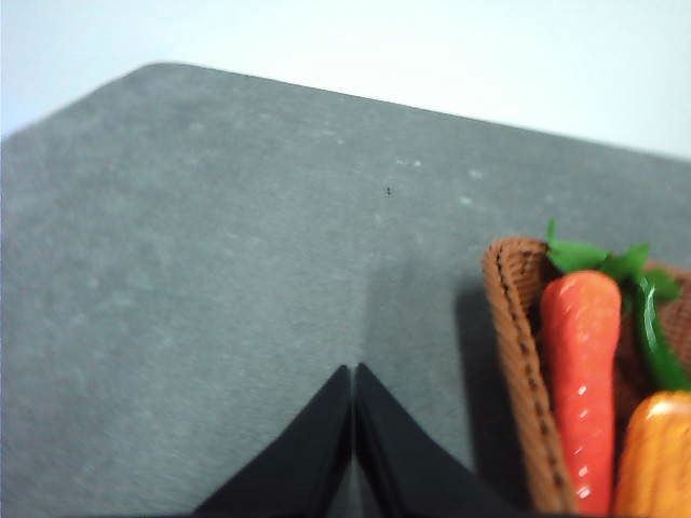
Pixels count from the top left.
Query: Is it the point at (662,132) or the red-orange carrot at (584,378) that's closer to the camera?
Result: the red-orange carrot at (584,378)
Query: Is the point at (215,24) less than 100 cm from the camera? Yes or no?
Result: yes
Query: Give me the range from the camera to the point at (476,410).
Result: 27.7 cm
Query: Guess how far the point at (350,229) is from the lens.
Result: 41.2 cm
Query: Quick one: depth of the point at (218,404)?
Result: 25.2 cm
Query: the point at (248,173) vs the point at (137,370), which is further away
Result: the point at (248,173)
